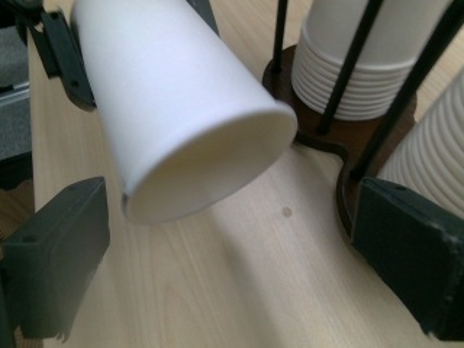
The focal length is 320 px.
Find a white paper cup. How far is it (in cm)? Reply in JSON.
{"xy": [199, 128], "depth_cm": 8.4}
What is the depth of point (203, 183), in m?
0.12
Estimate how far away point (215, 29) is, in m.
0.15
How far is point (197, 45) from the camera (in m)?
0.10
